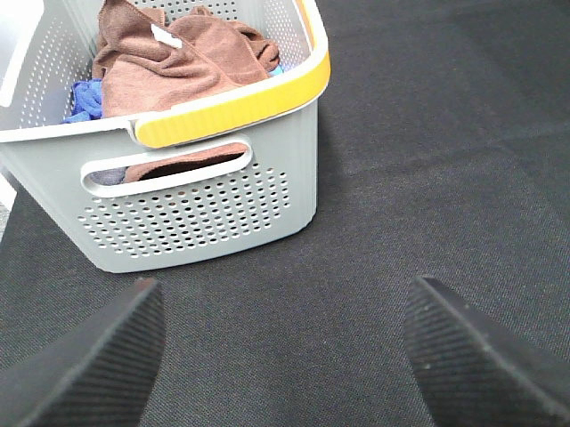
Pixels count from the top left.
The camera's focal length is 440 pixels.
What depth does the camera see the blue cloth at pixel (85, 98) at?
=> I'd estimate 48 cm.
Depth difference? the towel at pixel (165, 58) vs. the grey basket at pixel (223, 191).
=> Approximately 13 cm.
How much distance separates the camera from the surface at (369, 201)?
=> Approximately 46 cm.
